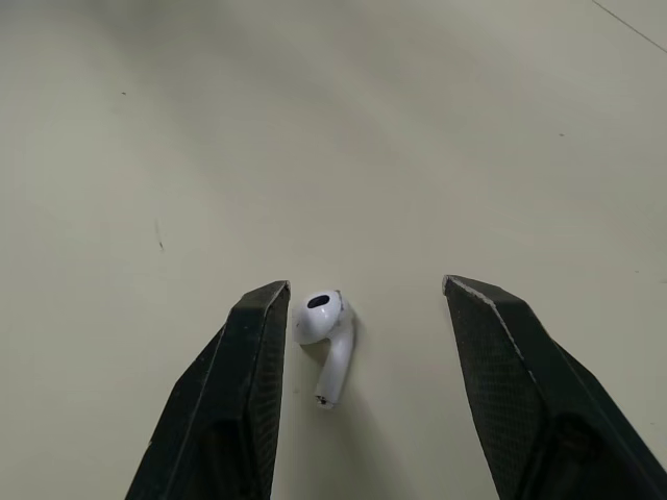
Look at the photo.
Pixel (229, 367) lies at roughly 66 millimetres from the camera.
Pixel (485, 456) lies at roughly 89 millimetres from the camera.
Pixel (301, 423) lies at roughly 102 millimetres from the camera.
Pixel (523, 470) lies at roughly 64 millimetres from the camera.
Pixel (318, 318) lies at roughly 107 millimetres from the camera.
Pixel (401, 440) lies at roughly 98 millimetres from the camera.
